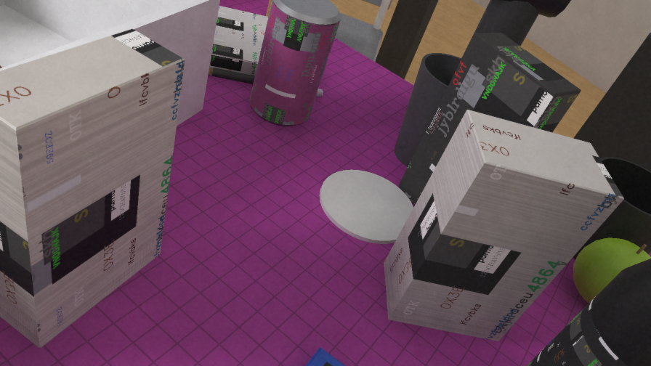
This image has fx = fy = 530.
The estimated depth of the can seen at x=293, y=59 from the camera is 496 millimetres.
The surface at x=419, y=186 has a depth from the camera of 504 millimetres.
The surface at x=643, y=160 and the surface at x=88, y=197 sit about 1774 millimetres from each other.
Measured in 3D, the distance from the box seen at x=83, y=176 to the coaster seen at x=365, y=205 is 274 millimetres.
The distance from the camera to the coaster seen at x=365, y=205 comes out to 485 millimetres.
